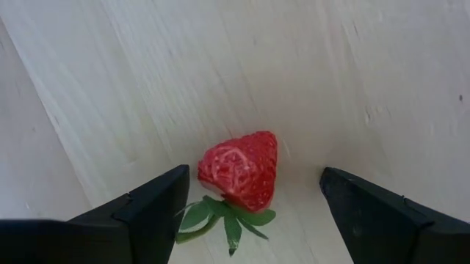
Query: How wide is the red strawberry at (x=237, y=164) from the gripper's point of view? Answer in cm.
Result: 3.1
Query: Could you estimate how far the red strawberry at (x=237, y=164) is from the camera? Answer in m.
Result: 0.087
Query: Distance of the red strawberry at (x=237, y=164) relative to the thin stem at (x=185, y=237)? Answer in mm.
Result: 53
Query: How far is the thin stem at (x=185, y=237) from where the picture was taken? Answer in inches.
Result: 4.5
